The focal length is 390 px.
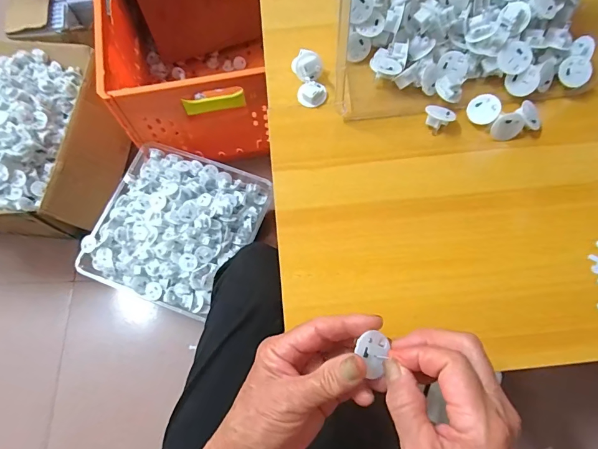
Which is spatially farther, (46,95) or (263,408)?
(46,95)

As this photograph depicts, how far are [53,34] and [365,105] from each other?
0.887 metres

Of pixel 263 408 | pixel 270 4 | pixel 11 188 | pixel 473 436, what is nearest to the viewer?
pixel 473 436

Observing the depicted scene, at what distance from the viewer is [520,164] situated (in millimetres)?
418

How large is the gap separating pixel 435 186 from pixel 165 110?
588 millimetres

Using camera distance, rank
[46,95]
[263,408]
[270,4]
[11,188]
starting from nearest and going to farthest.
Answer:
[263,408], [270,4], [11,188], [46,95]

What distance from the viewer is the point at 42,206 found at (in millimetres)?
774

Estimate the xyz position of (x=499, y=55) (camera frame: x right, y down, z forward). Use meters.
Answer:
(0.216, -0.182, 0.419)

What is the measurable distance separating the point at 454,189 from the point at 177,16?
809 mm

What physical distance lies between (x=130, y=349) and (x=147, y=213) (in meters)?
0.339

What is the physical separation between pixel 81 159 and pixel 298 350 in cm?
75.8

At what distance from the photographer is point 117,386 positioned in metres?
0.861

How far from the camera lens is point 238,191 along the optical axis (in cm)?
81.1

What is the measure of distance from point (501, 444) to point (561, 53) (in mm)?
422

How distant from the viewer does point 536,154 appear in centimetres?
42.0

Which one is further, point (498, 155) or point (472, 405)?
point (498, 155)

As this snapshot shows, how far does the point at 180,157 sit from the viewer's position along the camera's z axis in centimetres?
84.1

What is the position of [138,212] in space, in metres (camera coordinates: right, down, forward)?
(-0.322, -0.023, 0.781)

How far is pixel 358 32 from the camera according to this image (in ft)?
1.441

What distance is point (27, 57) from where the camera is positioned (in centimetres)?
89.9

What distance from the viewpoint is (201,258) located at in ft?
2.408

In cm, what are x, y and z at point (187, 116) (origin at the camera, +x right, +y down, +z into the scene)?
(-23.1, -22.3, 80.7)

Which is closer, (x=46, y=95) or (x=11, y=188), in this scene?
(x=11, y=188)
